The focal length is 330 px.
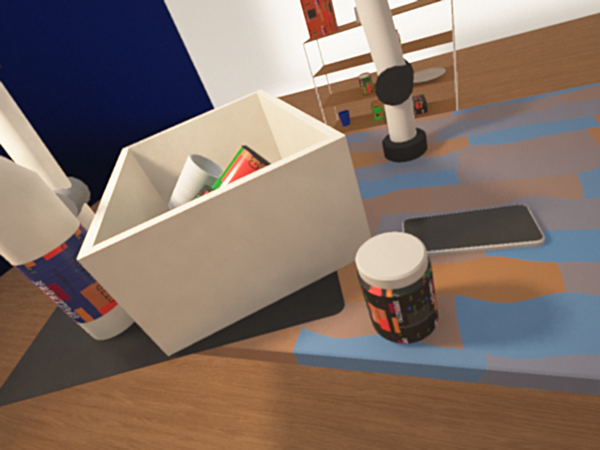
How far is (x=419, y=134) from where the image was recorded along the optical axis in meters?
0.607

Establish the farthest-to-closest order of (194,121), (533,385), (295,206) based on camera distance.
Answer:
(194,121) > (295,206) > (533,385)

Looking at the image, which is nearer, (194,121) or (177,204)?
(177,204)

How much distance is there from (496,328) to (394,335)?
0.315 feet

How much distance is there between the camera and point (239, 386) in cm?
138.9

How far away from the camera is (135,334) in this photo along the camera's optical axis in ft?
1.558

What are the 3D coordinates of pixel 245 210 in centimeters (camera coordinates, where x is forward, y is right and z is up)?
(36.3, -6.0, 1.6)

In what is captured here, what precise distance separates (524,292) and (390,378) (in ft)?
3.328

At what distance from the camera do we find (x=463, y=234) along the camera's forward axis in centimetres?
41.6

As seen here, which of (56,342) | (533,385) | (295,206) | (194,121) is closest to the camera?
(533,385)

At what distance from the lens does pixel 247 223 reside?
37.2 cm

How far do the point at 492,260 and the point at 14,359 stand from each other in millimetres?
2658

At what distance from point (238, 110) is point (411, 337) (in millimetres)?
550

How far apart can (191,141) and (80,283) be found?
0.356 m

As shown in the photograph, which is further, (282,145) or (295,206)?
(282,145)

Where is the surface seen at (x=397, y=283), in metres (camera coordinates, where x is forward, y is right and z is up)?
(0.284, 0.082, -0.050)

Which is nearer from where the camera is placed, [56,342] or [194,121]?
[56,342]

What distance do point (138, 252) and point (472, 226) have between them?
39.3cm

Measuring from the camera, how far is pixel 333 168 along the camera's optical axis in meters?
0.375

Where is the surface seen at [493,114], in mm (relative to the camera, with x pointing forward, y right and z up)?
(651, 377, 214)

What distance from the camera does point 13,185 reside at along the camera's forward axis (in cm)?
37.3

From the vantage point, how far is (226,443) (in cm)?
122.1

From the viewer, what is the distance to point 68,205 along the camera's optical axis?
0.591 metres
